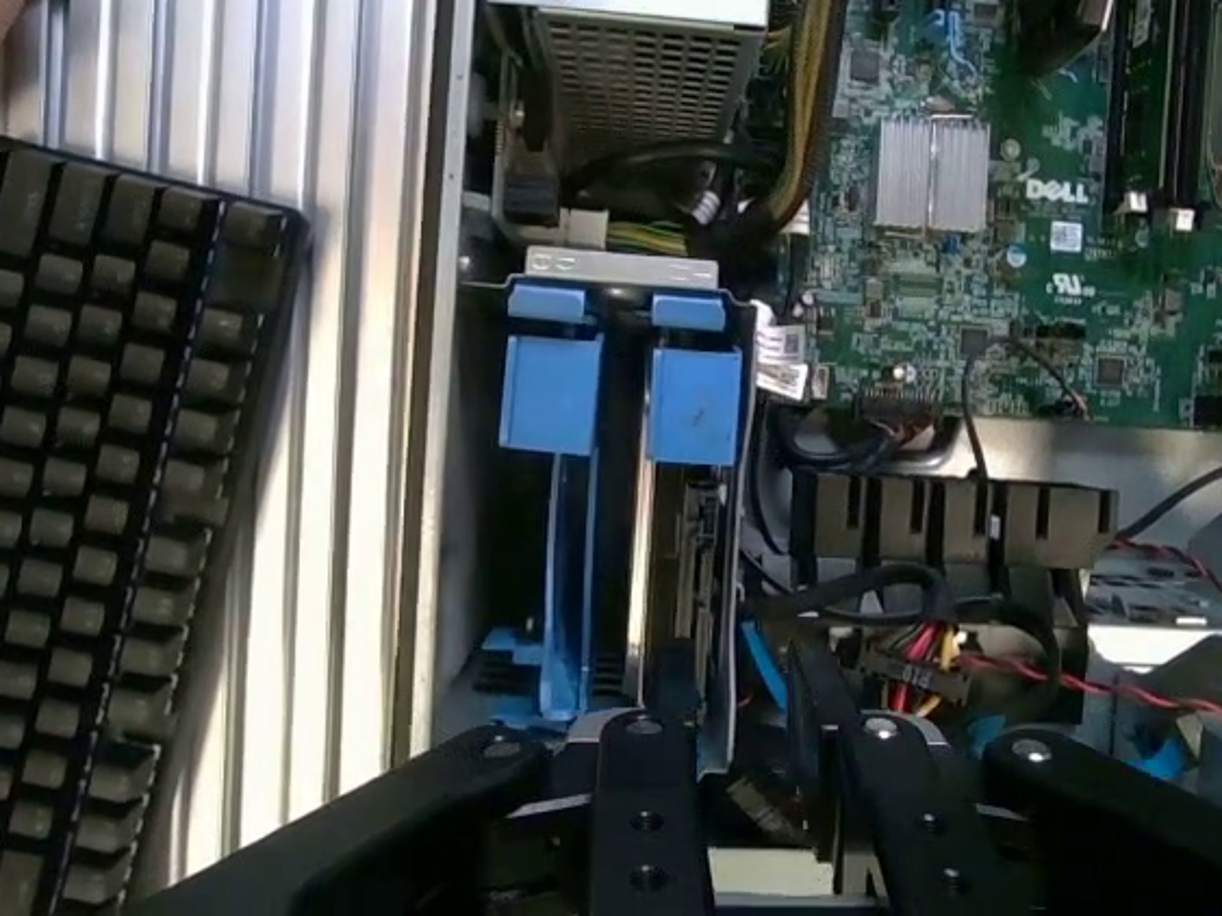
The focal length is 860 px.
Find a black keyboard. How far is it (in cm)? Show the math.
Position in the image: (139, 287)
Edges: (146, 176), (146, 804)
Size in pixels = 804 − 176 = 628 px
Physical size ≈ 23.9 cm
Depth = focal length × physical size ÷ size in pixels = 860 × 23.9 ÷ 628 = 32.7 cm
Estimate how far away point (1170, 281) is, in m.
0.350
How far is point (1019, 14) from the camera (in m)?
0.344
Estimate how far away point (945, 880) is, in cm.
7.7
